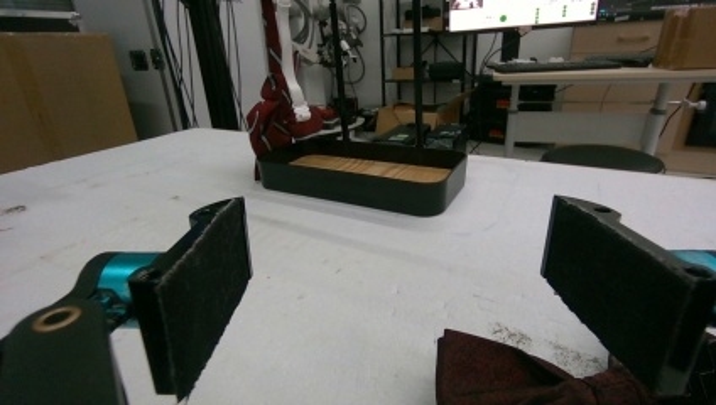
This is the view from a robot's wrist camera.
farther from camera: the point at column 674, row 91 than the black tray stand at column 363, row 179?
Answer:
Yes
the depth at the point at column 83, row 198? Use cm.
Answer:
Approximately 38.2 centimetres
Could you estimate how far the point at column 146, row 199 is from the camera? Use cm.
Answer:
Approximately 36.8 centimetres
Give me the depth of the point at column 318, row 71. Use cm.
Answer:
Approximately 308.5 centimetres
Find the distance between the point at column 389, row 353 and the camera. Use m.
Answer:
Approximately 0.172 metres
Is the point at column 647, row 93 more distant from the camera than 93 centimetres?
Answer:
Yes
